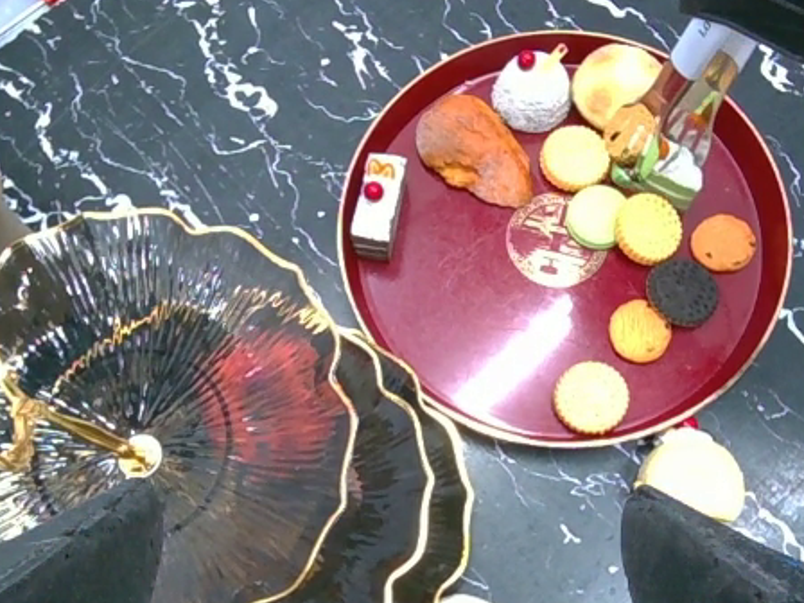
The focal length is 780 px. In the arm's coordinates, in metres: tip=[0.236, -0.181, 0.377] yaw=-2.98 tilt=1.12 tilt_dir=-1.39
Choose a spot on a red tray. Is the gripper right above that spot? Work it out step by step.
Red tray: pixel (490, 325)
Going straight down, the gripper lands at: (410, 549)
Gap right in the picture ≈ 0.052 m
Gap up in the picture ≈ 0.157 m
Picture right, in the arm's axes = (cos(yaw), sin(yaw)) = (cos(-2.98), sin(-2.98)) = (-0.987, -0.161)
Picture up, in the arm's axes = (-sin(yaw), cos(yaw)) = (0.161, -0.987)
Move = gap right * picture right + gap up * picture up = 0.052 * (-0.987, -0.161) + 0.157 * (0.161, -0.987) = (-0.026, -0.163) m
Target = tip + move = (0.236, -0.181) + (-0.026, -0.163) = (0.210, -0.344) m
Distance to move = sqrt((-0.026)^2 + (-0.163)^2) = 0.165 m
Lined up (within 0.02 m)? 0.165 >= 0.02, so no
